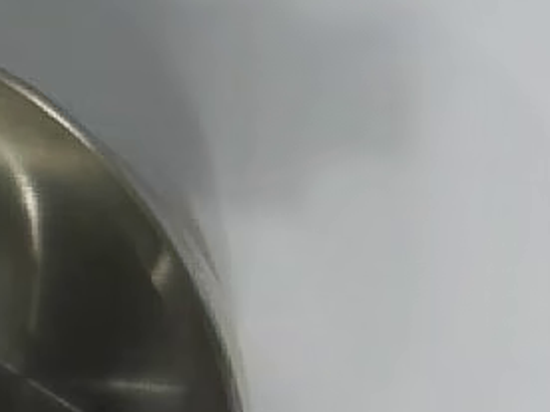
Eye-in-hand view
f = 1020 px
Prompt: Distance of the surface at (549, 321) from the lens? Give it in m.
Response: 0.296

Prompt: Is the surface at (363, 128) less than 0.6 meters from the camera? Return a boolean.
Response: True

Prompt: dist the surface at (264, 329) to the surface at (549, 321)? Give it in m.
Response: 0.080

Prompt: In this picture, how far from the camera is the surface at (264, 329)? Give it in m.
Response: 0.312

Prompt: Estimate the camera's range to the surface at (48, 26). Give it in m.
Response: 0.329

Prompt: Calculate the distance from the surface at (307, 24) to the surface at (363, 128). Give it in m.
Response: 0.035

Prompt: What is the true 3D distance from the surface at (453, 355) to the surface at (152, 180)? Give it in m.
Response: 0.105

